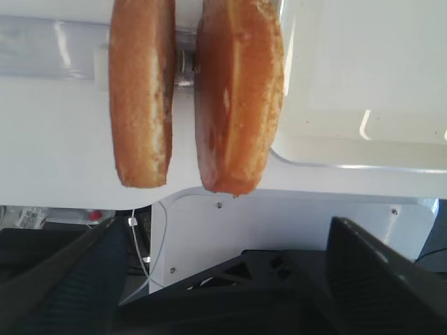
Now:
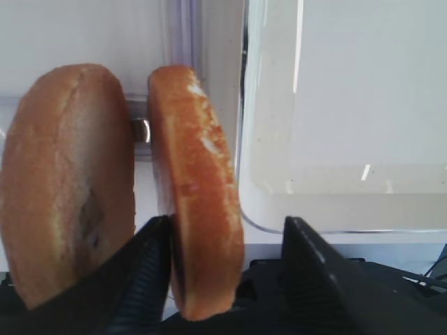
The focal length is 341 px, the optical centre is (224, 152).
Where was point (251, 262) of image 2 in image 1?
[243, 251]
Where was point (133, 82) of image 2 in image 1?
[178, 14]
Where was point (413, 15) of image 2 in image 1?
out of view
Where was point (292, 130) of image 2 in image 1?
[313, 73]
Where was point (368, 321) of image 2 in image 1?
on the gripper
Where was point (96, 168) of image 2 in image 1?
[168, 51]
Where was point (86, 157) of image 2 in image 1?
[166, 34]
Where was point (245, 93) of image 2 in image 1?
hidden
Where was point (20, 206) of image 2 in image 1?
[129, 43]
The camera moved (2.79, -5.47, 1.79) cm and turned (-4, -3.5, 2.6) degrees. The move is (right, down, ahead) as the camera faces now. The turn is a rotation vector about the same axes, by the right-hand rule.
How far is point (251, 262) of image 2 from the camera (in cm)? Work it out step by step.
Same point in image 1: (243, 251)
Lens distortion: small
Without the rotation = (243, 251) rotated by (4, 3.5, -2.6) degrees = (267, 225)
Shift in y = 225 - 262 = -37 px
Pixels from centre = 225 - 152 = 73 px
Depth = (focal length · move down - pixels from centre · move ahead) / shift = (341 · (-5.47) - 73 · 1.79) / (-37) = (-1865.27 - 130.67) / (-37) = -1995.94 / (-37) = 53.9 cm
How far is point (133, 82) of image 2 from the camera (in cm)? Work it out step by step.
Same point in image 1: (178, 14)
Lens distortion: small
Without the rotation = (178, 14) rotated by (4, 3.5, -2.6) degrees = (191, -12)
Shift in y = -12 - 82 = -94 px
Pixels from centre = -12 - 152 = -164 px
Depth = (focal length · move down - pixels from centre · move ahead) / shift = (341 · (-5.47) - (-164) · 1.79) / (-94) = (-1865.27 - (-293.56)) / (-94) = -1571.71 / (-94) = 16.7 cm
